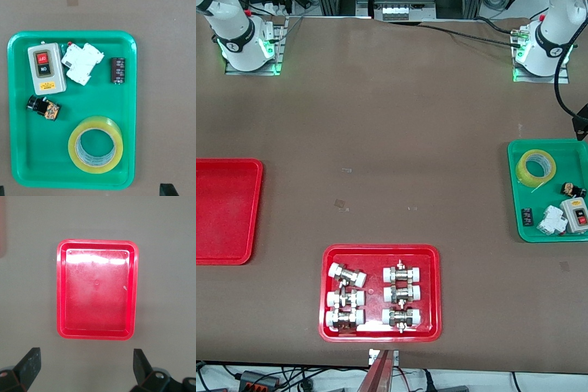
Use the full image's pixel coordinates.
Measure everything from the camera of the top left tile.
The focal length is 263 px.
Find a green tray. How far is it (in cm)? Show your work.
Location: (27, 155)
Endpoints: (72, 31), (72, 188)
Size in the image = 188 - 31 = 157 px
Physical size ≈ 33.2 cm
Distance from the camera = focal length * physical size / size in the image = 263 * 33.2 / 157 = 55.6 cm
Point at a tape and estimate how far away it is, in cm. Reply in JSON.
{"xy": [95, 144], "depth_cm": 57.5}
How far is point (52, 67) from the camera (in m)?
0.51
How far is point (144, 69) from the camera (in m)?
0.55
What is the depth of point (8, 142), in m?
0.59
